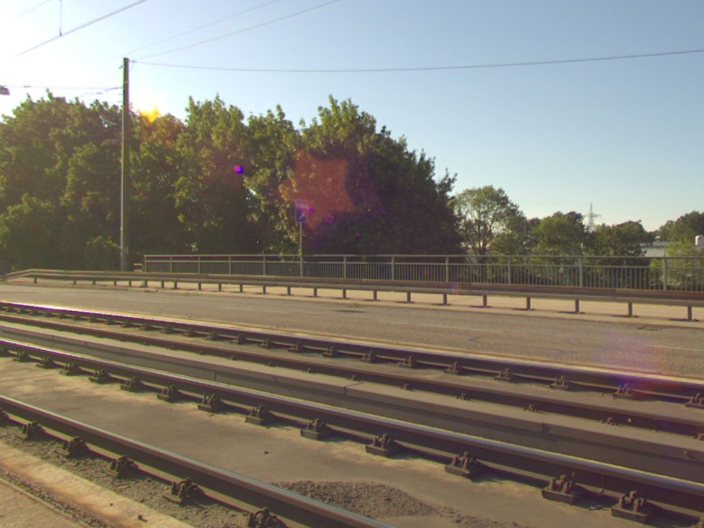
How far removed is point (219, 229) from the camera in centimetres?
3532

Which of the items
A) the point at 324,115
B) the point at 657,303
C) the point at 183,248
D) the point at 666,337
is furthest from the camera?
the point at 183,248

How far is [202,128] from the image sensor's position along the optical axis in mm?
41576

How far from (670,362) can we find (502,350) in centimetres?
236

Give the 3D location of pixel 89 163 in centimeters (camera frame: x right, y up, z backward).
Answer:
(-1620, 604, -4359)

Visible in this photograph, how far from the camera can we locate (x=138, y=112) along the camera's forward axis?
47.3 m

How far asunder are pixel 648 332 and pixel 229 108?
1393 inches

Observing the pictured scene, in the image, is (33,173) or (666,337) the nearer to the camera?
(666,337)

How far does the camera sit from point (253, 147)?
35.4 metres

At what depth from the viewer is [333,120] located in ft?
106

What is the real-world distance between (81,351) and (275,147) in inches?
1114

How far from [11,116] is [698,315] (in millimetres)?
50134

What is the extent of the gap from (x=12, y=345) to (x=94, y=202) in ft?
114

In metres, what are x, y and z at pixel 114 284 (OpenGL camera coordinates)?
(-12.32, -1.02, -36.78)

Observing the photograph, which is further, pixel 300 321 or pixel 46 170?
pixel 46 170

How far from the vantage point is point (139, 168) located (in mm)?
41134

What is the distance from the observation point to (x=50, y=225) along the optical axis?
146 ft

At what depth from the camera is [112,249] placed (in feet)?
133

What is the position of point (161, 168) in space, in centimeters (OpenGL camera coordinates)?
(-1073, 526, -3958)

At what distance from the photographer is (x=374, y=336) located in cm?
1223

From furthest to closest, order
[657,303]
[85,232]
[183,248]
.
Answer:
1. [85,232]
2. [183,248]
3. [657,303]

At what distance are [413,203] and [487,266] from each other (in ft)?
27.7

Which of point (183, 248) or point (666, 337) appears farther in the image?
point (183, 248)
